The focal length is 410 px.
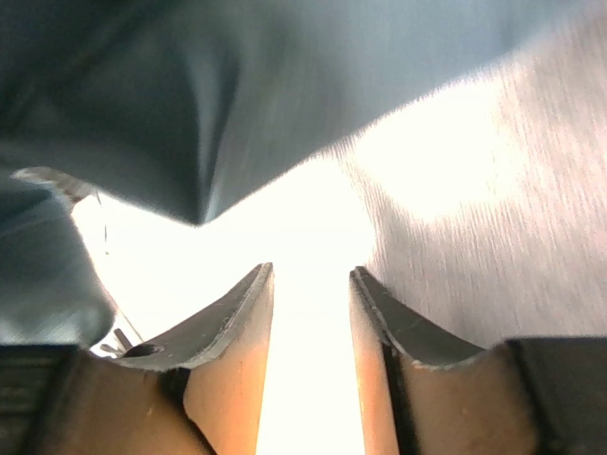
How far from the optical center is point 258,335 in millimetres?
108

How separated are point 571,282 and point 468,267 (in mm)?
27

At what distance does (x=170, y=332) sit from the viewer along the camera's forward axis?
87 millimetres

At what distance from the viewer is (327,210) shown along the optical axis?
146 millimetres

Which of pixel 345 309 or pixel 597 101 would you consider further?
pixel 345 309

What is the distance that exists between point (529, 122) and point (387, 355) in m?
0.063

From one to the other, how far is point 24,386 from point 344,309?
0.132m

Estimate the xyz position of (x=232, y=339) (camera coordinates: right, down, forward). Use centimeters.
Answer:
(-1.4, 2.2, 8.1)

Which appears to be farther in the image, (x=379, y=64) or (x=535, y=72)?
(x=379, y=64)

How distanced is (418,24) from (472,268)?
0.068 metres

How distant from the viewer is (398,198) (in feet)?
0.407

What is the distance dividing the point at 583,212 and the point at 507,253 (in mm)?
22

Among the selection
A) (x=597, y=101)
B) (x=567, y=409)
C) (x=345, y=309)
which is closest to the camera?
(x=567, y=409)

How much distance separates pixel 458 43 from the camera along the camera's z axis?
3.90 inches

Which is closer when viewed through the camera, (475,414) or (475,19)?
(475,414)

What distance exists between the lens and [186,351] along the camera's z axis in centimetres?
7.3

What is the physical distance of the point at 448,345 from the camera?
2.94 inches

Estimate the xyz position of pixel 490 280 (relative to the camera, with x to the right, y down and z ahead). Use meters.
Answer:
(0.053, 0.015, 0.113)

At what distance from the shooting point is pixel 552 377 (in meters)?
0.031

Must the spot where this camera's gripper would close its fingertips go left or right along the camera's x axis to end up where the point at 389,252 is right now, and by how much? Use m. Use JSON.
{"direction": "right", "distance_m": 0.026}

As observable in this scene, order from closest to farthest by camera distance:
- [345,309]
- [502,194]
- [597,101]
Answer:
[597,101], [502,194], [345,309]

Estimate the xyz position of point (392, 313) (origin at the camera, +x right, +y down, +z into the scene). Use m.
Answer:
(0.021, 0.020, 0.096)

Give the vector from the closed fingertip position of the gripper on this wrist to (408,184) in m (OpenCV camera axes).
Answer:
(0.028, -0.029, -0.029)

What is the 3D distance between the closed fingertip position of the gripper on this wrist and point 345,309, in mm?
22

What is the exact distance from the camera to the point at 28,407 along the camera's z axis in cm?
3.1
